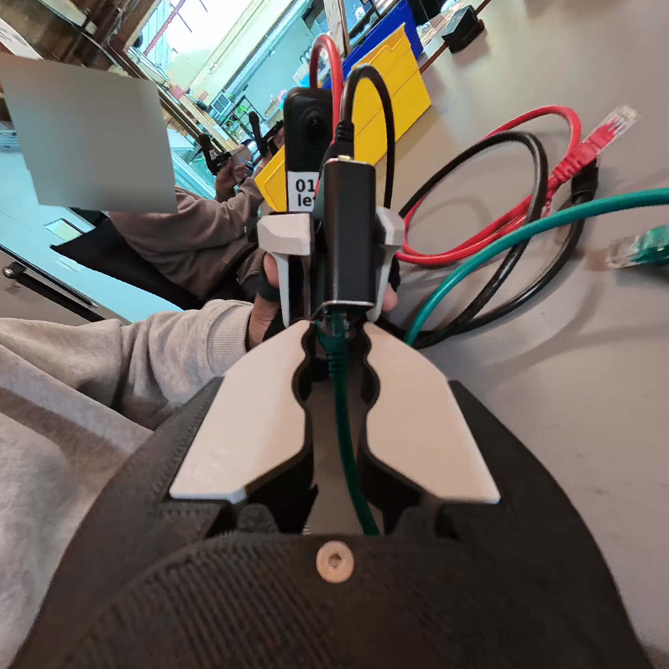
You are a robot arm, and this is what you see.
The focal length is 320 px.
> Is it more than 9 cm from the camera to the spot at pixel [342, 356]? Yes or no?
yes
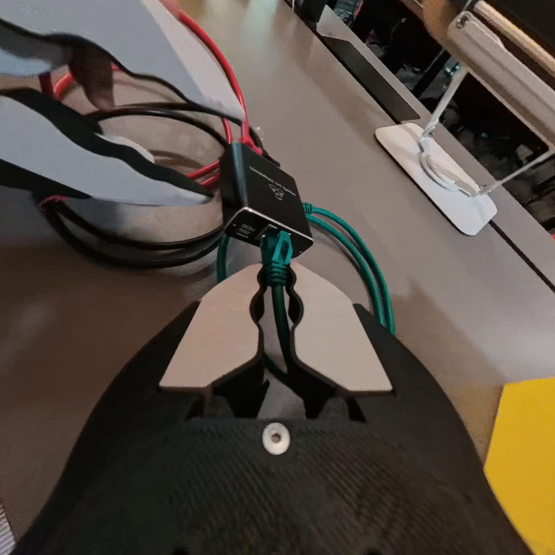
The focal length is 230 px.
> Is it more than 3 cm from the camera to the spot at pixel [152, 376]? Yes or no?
yes
